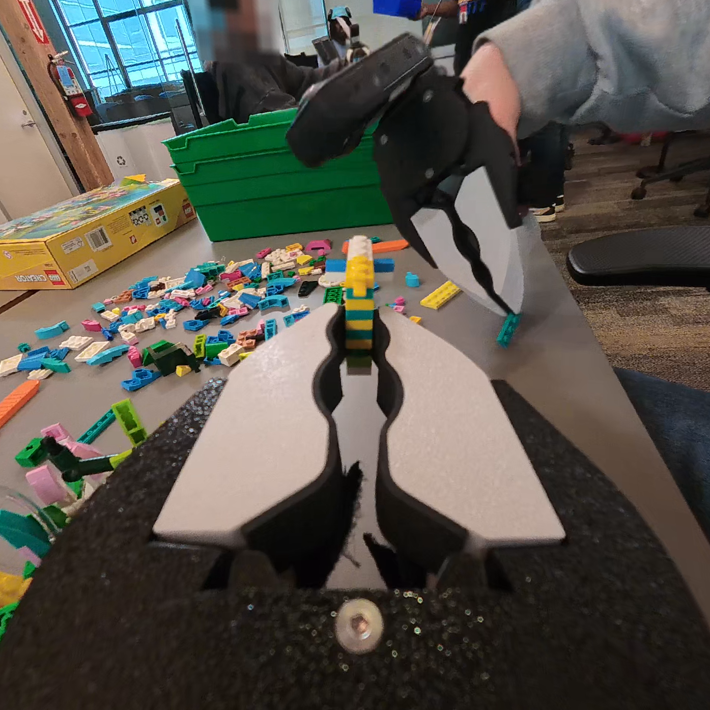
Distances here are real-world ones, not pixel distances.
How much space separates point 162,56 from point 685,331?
19.838 ft

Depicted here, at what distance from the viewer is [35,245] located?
455 mm

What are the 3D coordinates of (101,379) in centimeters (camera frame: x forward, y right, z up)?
(31.3, -19.4, -1.7)

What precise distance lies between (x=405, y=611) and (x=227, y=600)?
0.02 meters

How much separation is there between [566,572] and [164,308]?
0.40m

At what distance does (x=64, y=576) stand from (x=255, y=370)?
0.167 feet

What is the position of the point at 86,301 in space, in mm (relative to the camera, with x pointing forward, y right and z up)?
(447, -295, 61)

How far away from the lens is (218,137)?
45.5 centimetres

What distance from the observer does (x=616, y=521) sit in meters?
0.07

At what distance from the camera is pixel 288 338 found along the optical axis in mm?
109

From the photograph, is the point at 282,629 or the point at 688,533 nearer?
the point at 282,629

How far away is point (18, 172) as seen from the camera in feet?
12.80

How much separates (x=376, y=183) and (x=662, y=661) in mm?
484

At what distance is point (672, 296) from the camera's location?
1516 millimetres

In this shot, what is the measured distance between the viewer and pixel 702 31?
0.783 ft

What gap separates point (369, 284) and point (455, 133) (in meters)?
0.17

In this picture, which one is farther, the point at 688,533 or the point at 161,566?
the point at 688,533

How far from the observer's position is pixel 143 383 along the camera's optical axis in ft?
0.97

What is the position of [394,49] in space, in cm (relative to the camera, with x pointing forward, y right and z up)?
(22.3, 2.2, 17.2)

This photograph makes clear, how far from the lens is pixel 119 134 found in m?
3.87
